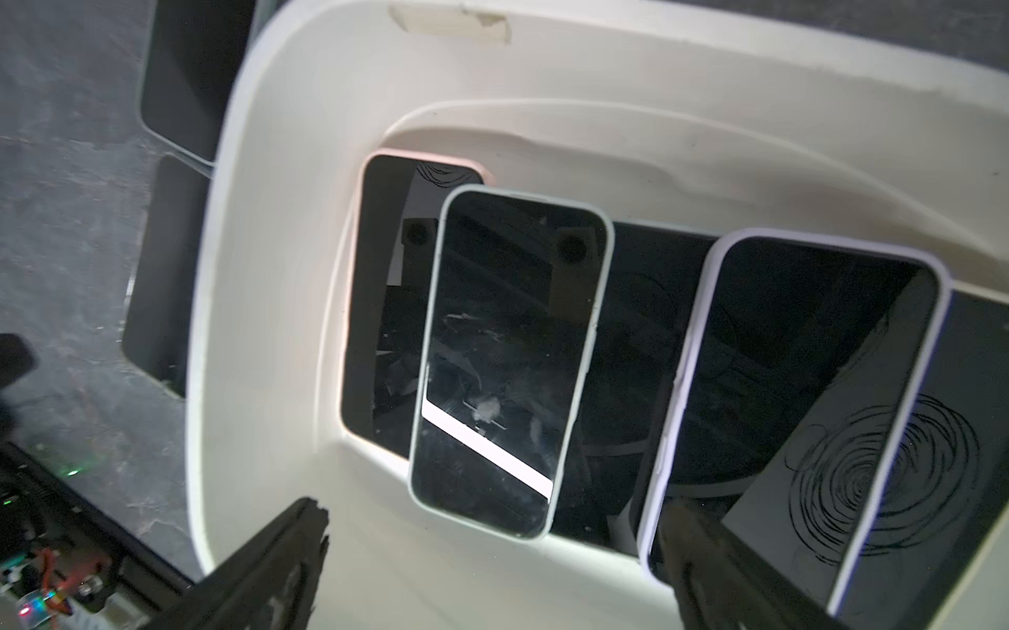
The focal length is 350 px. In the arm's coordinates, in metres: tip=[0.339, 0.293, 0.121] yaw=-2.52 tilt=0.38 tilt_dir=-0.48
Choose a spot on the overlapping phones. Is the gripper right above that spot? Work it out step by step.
Overlapping phones: pixel (507, 355)
Where the gripper would land: (522, 414)
Gap right in the image ≈ -0.006 m
Gap up in the image ≈ 0.025 m
Image right, in the arm's axes = (cos(yaw), sin(yaw)) = (cos(-2.52), sin(-2.52)) = (-0.813, -0.582)
Image up, in the arm's axes = (-sin(yaw), cos(yaw)) = (0.582, -0.813)
Move = gap right × image right + gap up × image up = -0.006 × (-0.813, -0.582) + 0.025 × (0.582, -0.813) = (0.019, -0.017) m
New position = tip + move = (0.339, 0.293) + (0.019, -0.017) = (0.358, 0.276) m
Length of the move = √(0.019² + (-0.017)²) = 0.025 m
Lined up (within 0.02 m)? 0.025 ≥ 0.02, so no
